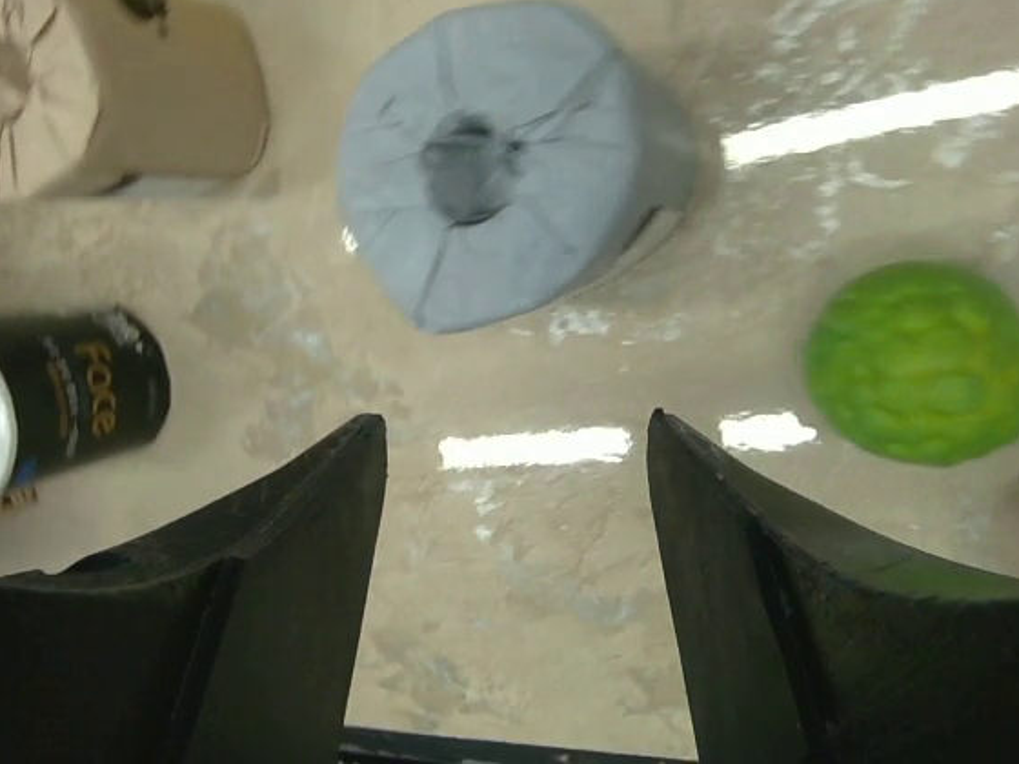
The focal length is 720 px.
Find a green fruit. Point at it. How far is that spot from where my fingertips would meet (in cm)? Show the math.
Where the fingertips would meet: pixel (513, 424), depth ≈ 14.9 cm
Green fruit: pixel (919, 364), depth ≈ 22.7 cm
Ahead = object depth - fingertip depth = 22.7 - 14.9 = 7.8 cm
Right of the fingertips ≈ 12.9 cm
Down from the fingertips ≈ -1.0 cm
Total distance = sqrt(ahead^2 + right^2 + down^2) = sqrt(7.8^2 + 12.9^2 + (-1.0)^2) = 15.1 cm
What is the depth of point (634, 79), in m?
0.21
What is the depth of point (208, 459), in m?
0.46
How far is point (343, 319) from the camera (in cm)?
39.7
